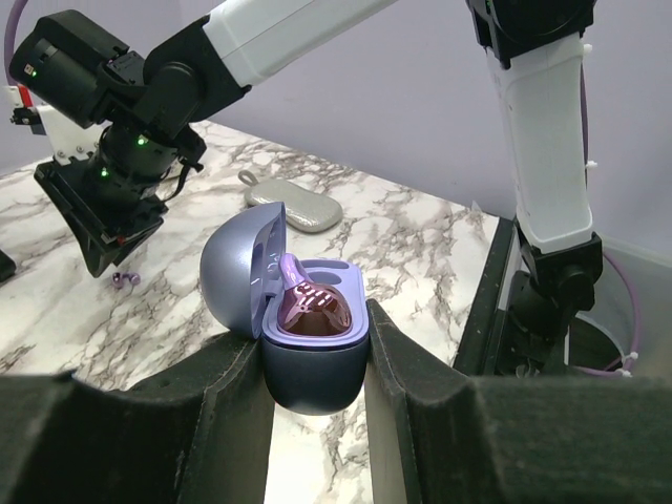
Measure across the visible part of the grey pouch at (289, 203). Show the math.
Physical size ~ 15.4 cm
Endpoints: (248, 187), (337, 223)
Size in pixels = sqrt((337 - 248)**2 + (223 - 187)**2) = 96 px
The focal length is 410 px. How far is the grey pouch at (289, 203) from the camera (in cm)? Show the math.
Depth = focal length * physical size / size in pixels = 410 * 15.4 / 96 = 65.8 cm
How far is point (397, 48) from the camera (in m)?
0.675
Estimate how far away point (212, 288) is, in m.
0.096
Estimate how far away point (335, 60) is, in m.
0.730
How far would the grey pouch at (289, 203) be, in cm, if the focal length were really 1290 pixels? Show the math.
Depth = focal length * physical size / size in pixels = 1290 * 15.4 / 96 = 206.9 cm
